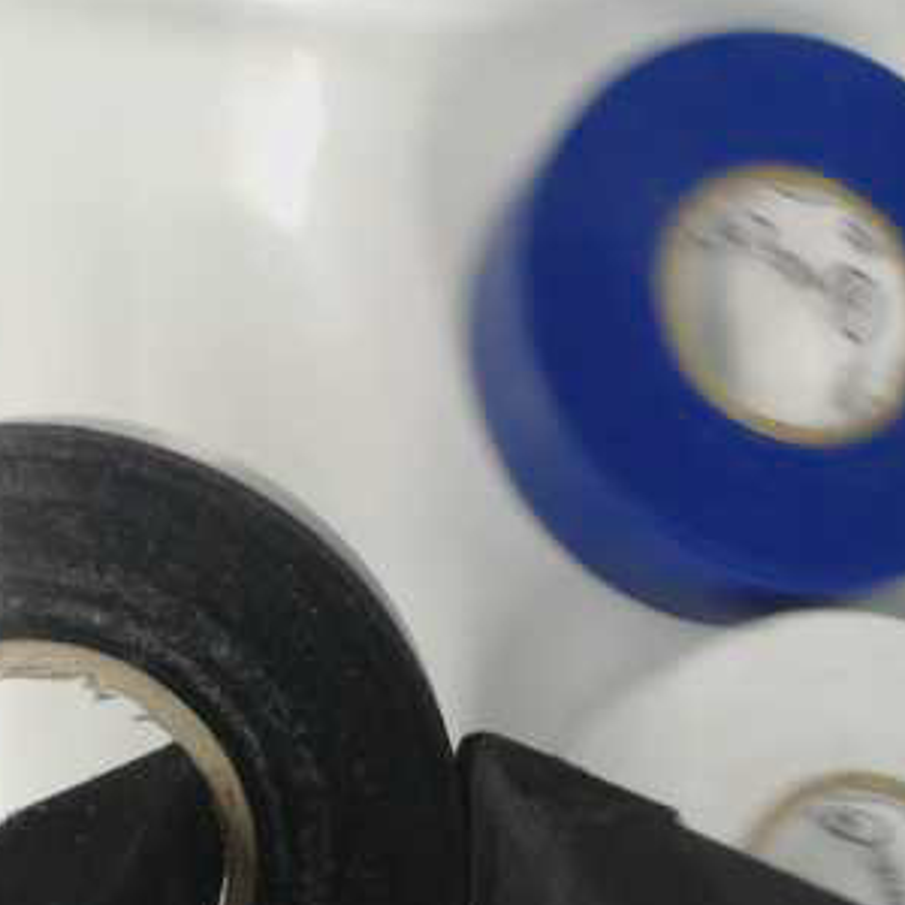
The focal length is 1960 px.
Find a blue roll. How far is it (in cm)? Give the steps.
Position in the image: (719, 511)
Opposite edges: (640, 64), (869, 587)
Size in pixels = sqrt((869 - 640)^2 + (587 - 64)^2) = 571 px
Actual size ≈ 7.2 cm
Depth = focal length * actual size / size in pixels = 1960 * 7.2 / 571 = 24.7 cm
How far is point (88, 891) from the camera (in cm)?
11.4
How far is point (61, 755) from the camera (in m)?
0.229
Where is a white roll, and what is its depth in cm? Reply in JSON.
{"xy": [846, 746], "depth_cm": 23.7}
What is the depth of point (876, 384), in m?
0.253
